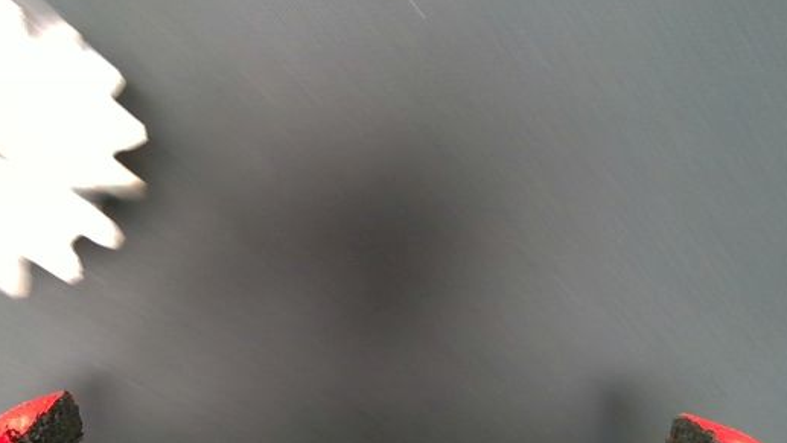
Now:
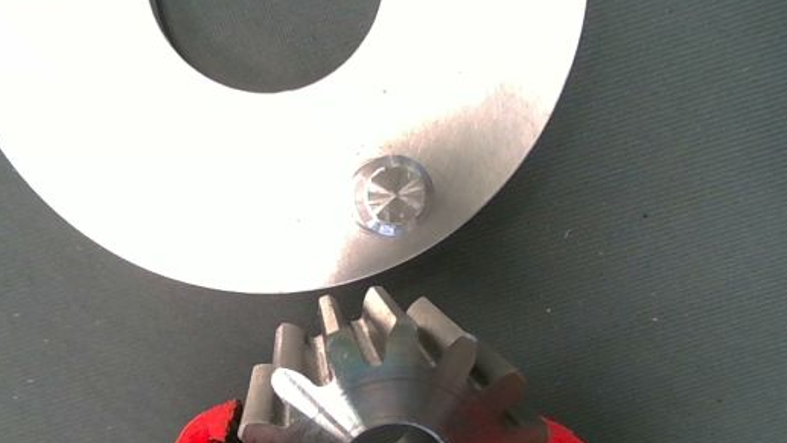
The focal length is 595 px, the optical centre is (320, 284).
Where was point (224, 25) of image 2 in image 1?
out of view
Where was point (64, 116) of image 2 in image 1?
out of view
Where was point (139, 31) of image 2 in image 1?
out of view
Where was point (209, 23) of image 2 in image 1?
out of view
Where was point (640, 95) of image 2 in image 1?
out of view
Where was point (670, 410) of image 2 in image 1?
[539, 169]
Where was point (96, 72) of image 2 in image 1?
out of view
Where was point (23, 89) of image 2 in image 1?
out of view
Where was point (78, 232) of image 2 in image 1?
out of view
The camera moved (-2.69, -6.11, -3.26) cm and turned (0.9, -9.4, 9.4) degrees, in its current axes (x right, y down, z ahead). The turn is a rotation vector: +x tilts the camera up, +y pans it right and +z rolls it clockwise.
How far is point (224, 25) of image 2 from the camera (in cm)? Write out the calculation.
In image 1: out of view, so can't triangulate
Estimated depth ≈ 12.9 cm
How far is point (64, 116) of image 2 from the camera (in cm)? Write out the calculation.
In image 1: out of view, so can't triangulate
Estimated depth ≈ 12.6 cm
